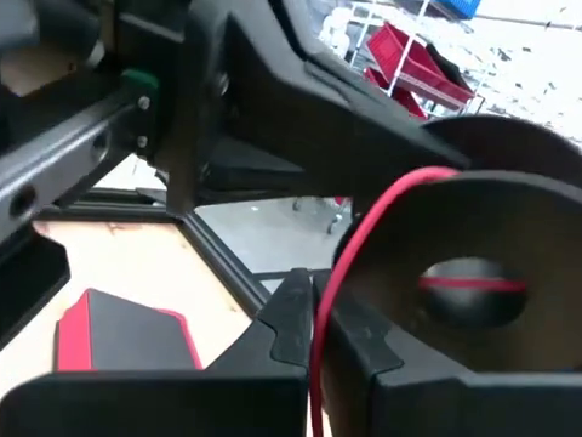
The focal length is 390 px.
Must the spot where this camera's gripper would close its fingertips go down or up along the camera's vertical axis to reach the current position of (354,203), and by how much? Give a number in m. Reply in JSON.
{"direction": "up", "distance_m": 0.023}

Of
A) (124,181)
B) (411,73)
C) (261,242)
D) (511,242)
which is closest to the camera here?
(511,242)

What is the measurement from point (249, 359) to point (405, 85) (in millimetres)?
3096

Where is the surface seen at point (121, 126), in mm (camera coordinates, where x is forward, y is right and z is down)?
(85, -38, -20)

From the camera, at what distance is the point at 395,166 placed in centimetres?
10.6

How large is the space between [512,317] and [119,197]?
0.56 m

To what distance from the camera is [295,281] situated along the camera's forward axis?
9.7 centimetres

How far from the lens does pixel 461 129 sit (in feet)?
0.34

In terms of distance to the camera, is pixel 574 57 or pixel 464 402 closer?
pixel 464 402

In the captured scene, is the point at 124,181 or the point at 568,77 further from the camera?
the point at 568,77

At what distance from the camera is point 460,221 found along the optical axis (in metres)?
0.09

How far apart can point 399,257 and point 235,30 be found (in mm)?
64

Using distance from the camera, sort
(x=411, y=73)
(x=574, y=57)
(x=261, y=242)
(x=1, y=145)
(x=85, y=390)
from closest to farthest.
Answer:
(x=85, y=390)
(x=1, y=145)
(x=261, y=242)
(x=411, y=73)
(x=574, y=57)

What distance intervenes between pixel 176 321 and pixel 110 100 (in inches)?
12.28

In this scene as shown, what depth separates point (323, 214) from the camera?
3364 millimetres

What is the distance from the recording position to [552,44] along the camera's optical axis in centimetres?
353.6

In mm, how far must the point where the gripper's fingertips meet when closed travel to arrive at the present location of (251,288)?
368

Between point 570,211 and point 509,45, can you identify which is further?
point 509,45

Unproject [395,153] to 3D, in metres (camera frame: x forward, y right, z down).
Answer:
(0.103, 0.027, -0.017)

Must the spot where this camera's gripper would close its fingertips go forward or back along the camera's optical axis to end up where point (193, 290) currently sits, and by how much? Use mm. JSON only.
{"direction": "forward", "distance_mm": 344}

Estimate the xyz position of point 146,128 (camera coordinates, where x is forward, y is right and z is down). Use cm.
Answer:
(9.0, -3.4, -2.1)

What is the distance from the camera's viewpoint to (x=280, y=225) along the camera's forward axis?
2.83 meters

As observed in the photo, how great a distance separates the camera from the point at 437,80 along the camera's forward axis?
2.96m

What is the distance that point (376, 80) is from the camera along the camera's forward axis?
2848mm

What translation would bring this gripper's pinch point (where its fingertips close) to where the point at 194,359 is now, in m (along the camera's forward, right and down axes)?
(0.222, -0.088, 0.102)

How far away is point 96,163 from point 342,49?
3.33 metres

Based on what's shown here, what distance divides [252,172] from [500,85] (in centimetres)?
436.6
